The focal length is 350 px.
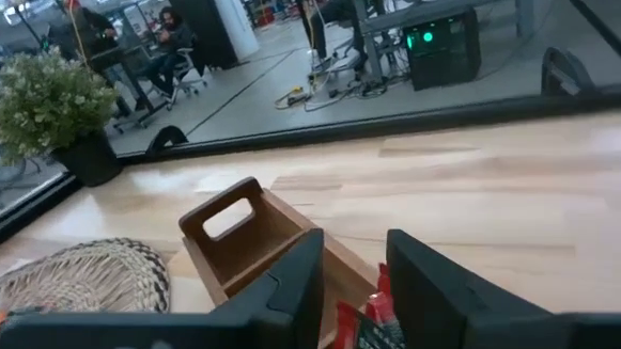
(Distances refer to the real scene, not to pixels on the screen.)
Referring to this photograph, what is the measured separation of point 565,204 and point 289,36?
211.78 inches

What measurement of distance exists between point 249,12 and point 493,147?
17.344 ft

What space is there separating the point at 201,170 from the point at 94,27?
4.530 meters

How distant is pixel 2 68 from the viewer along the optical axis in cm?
51.2

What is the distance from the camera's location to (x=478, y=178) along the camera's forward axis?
29.1cm

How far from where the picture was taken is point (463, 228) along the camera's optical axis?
0.250 m

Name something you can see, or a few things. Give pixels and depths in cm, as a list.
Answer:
- red tea sachet (377, 320): 13.8 cm

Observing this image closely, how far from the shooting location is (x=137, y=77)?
4.423 meters

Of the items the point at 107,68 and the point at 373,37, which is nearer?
the point at 373,37

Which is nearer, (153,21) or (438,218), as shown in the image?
(438,218)

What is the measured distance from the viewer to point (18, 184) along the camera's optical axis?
377.0 centimetres

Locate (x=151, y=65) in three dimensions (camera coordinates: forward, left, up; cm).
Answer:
(446.4, 200.5, 137.4)

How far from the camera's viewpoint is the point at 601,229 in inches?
8.29

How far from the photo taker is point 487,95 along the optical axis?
89.53 inches

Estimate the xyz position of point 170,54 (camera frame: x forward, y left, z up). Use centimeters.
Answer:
(453.2, 179.1, 153.3)

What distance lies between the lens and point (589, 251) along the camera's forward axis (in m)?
0.202

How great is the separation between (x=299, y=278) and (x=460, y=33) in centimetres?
279.0
